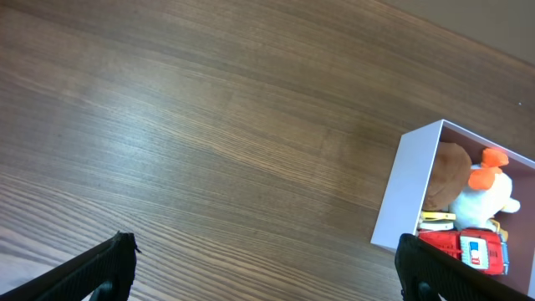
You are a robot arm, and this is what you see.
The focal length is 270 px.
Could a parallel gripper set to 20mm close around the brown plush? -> no
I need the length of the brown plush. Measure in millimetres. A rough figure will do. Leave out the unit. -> 92
